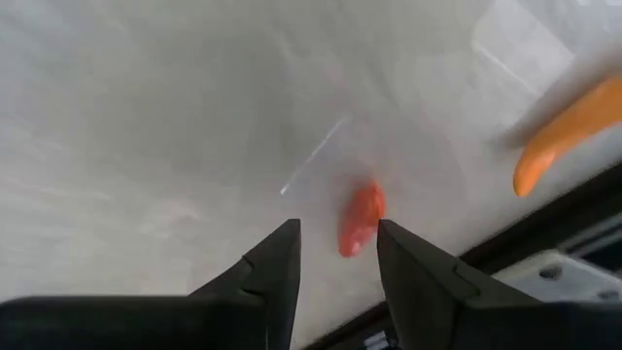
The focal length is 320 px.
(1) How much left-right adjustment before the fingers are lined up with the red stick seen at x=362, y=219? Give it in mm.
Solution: 10 millimetres to the right
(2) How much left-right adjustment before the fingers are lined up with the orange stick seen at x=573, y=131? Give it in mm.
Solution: 71 millimetres to the right
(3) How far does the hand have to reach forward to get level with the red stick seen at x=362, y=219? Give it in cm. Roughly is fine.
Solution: 2 centimetres
